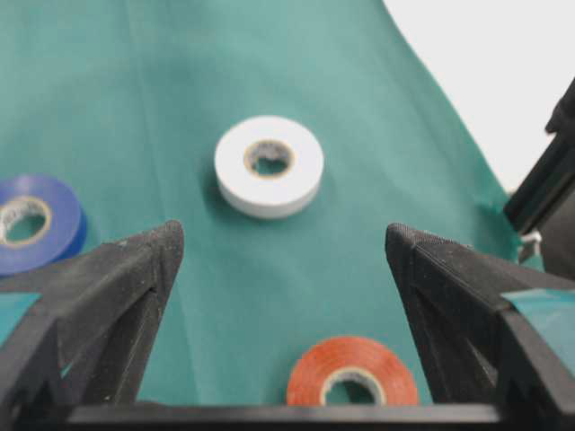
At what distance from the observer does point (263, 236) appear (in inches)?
15.54

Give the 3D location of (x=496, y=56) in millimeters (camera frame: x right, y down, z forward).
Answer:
(189, -135, 495)

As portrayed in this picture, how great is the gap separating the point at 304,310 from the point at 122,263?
25.8 centimetres

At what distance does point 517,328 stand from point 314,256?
295mm

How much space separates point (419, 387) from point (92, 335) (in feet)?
0.921

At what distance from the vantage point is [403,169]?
0.429m

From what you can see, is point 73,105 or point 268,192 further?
point 73,105

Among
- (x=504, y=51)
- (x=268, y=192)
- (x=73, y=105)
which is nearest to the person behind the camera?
(x=268, y=192)

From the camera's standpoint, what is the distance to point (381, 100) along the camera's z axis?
0.465 meters

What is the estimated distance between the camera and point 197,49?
1.594 feet

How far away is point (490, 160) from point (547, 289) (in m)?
0.356

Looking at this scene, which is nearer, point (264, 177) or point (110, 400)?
point (110, 400)

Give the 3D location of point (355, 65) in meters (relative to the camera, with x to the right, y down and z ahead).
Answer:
(0.065, -0.124, 0.485)

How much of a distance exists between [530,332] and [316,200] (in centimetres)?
32.3

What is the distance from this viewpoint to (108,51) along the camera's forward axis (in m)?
0.480

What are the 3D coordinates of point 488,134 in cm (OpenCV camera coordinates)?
(16.4, -6.1, 44.8)

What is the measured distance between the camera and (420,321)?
0.143 meters

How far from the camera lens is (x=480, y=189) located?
1.375ft

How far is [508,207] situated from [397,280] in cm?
24.6

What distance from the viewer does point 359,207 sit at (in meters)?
0.410

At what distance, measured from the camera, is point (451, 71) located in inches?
19.02

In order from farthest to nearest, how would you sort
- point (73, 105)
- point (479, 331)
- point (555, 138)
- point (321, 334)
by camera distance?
point (73, 105) > point (321, 334) > point (555, 138) > point (479, 331)

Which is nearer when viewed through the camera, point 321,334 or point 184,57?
point 321,334
